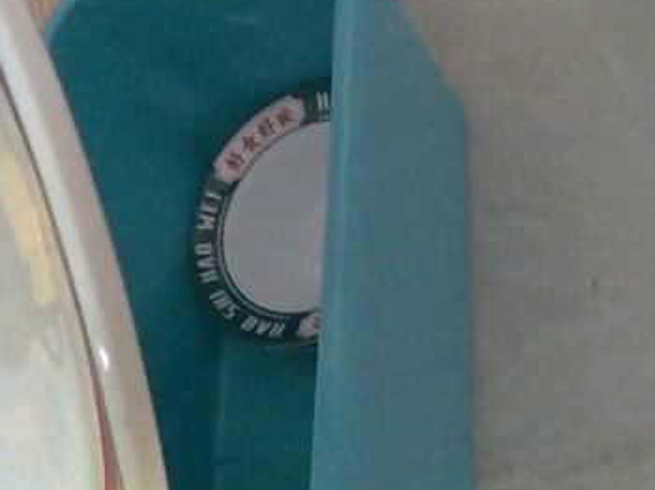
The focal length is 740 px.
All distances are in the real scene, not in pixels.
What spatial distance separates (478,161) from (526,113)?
0.041 metres

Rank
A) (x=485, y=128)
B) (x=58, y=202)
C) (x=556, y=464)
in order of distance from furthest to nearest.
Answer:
1. (x=485, y=128)
2. (x=556, y=464)
3. (x=58, y=202)

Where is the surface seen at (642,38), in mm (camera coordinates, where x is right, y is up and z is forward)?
(181, 119, 440)

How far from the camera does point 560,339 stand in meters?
0.405

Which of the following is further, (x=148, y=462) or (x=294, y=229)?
(x=294, y=229)

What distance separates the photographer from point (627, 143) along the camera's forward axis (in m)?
0.424

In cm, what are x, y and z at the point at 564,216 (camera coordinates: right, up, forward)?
(13.4, 1.6, 42.7)

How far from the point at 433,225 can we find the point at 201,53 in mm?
217

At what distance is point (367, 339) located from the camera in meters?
0.275

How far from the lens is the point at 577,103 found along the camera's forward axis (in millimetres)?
447

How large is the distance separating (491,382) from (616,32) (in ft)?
0.722

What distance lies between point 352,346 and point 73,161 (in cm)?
20.2

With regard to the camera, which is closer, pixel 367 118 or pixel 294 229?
pixel 367 118

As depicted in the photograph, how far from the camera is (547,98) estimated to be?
18.06 inches

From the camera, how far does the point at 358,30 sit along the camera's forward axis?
30.4 centimetres

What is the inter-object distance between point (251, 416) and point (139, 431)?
429 millimetres

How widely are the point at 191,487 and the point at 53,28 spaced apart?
298 millimetres

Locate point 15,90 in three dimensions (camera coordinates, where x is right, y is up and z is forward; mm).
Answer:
(-28, 14, 64)

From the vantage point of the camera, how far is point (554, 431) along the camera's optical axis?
389 mm

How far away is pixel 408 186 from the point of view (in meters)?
0.346

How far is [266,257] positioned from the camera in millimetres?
482

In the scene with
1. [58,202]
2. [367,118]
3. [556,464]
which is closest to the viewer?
[58,202]
